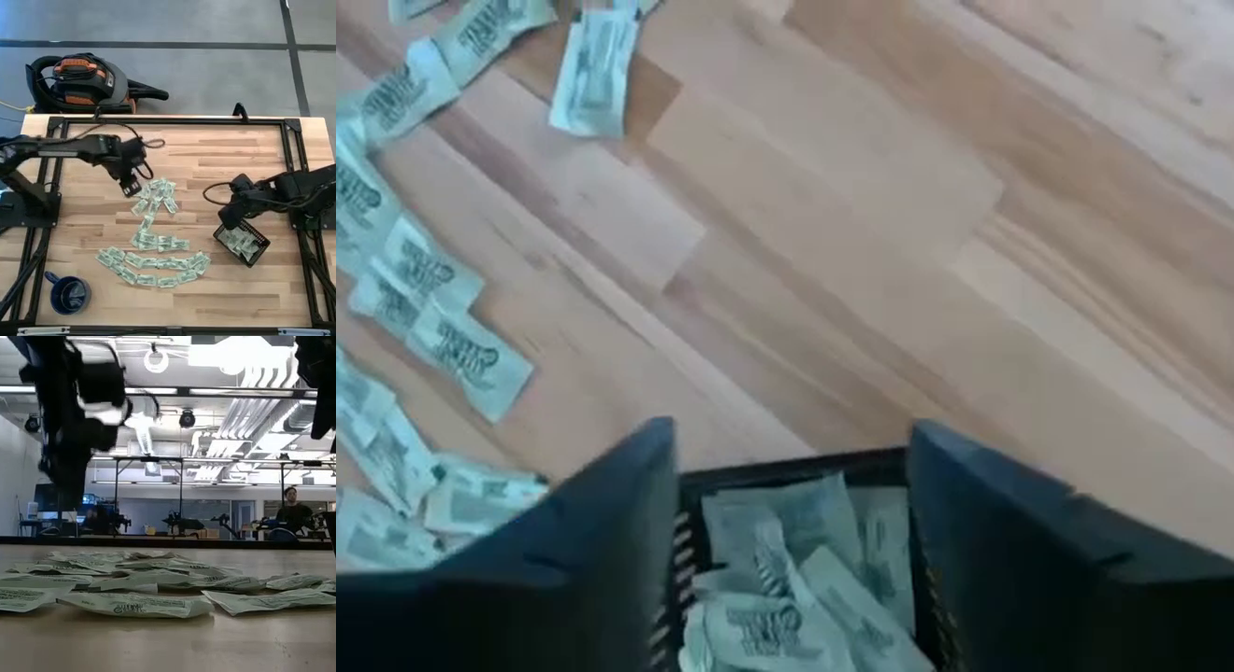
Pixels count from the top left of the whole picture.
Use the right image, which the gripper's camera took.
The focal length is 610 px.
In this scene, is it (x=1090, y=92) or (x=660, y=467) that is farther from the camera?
(x=1090, y=92)

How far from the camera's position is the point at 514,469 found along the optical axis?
0.27 meters

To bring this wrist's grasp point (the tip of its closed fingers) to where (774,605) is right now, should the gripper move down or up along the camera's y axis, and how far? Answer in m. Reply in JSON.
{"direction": "down", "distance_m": 0.078}

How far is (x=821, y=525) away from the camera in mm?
225

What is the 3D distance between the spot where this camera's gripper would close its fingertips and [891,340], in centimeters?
14.3

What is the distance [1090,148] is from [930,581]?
0.567 ft

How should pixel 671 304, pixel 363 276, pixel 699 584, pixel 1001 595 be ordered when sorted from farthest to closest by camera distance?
pixel 363 276 > pixel 671 304 > pixel 699 584 > pixel 1001 595

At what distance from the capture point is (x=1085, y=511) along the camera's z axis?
0.242ft

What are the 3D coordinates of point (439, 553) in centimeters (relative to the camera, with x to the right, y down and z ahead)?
(-16.2, 10.2, 27.4)

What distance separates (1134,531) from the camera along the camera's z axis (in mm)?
69

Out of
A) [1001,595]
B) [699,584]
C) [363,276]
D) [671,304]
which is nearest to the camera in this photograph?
[1001,595]

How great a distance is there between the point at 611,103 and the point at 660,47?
0.109ft

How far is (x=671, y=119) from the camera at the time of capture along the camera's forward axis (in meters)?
0.27

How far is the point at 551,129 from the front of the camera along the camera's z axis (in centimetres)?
27.7

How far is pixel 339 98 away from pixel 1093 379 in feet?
1.24

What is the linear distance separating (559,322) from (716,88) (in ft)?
0.41

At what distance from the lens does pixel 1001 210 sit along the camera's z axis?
0.24 m

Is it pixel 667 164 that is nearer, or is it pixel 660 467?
pixel 660 467

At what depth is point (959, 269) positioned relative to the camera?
243 millimetres

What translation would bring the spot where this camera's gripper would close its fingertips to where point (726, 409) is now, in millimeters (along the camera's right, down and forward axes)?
(-28, 12, 147)

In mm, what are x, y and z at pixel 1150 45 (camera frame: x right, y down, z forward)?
(136, -109, 236)

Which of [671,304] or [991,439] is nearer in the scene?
[991,439]

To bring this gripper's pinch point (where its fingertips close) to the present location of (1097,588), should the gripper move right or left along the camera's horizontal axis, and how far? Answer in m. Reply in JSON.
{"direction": "right", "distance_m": 0.027}

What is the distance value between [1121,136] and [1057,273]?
0.184ft

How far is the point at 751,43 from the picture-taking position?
0.26 metres

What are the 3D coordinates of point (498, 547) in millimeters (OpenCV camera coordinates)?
(-30, 22, 61)

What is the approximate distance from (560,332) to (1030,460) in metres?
0.20
